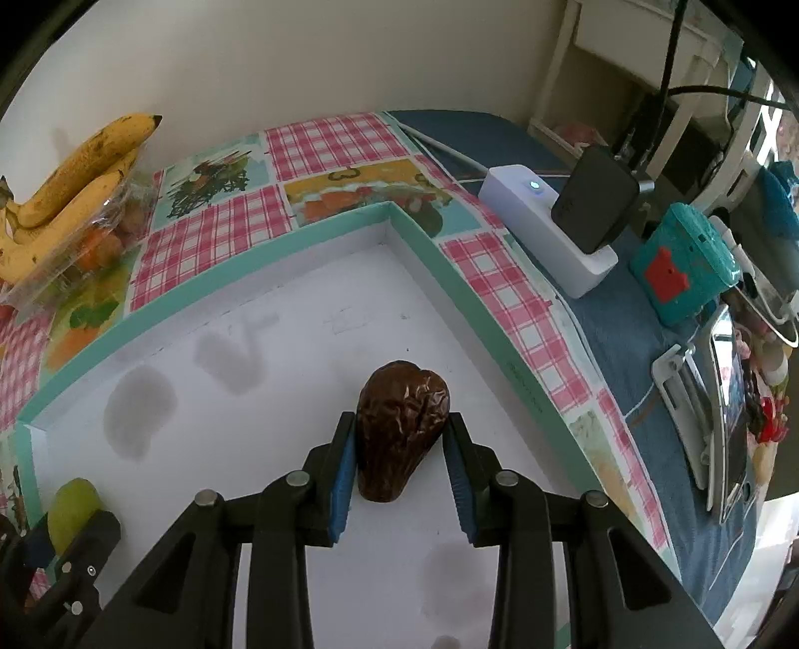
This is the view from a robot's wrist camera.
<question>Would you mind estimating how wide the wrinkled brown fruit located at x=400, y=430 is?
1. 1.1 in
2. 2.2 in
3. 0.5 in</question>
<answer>1</answer>
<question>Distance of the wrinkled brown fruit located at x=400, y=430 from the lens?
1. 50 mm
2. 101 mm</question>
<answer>2</answer>
